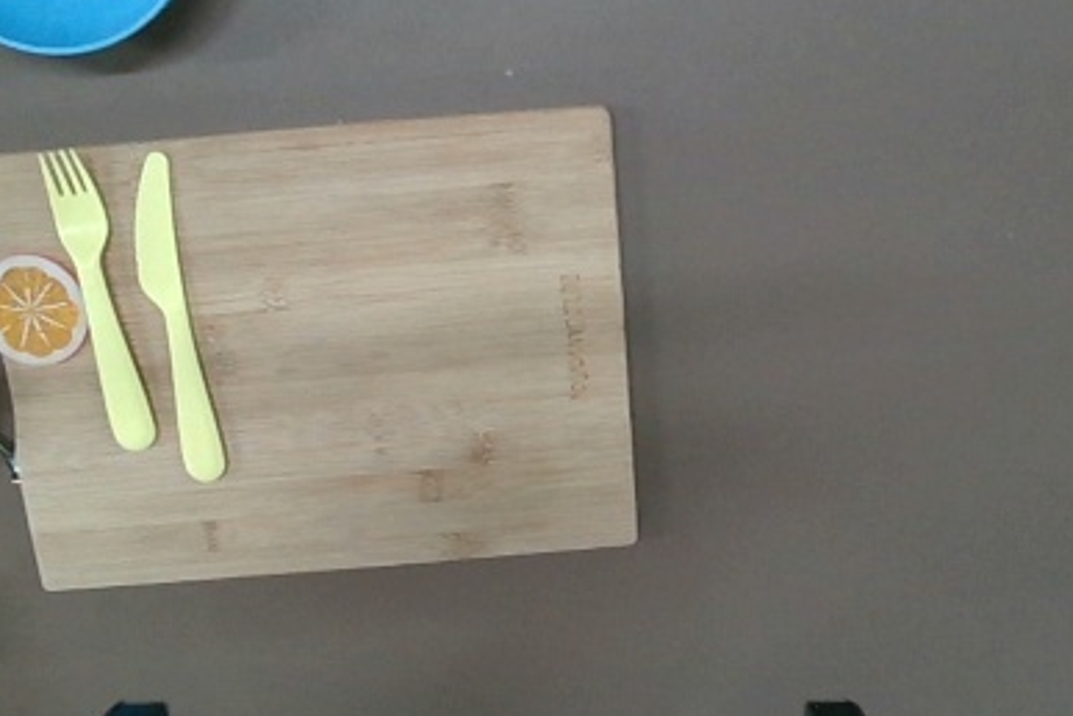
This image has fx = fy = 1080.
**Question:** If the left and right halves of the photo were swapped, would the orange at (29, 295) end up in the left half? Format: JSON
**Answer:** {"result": "no"}

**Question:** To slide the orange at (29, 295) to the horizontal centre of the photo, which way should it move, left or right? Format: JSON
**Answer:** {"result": "right"}

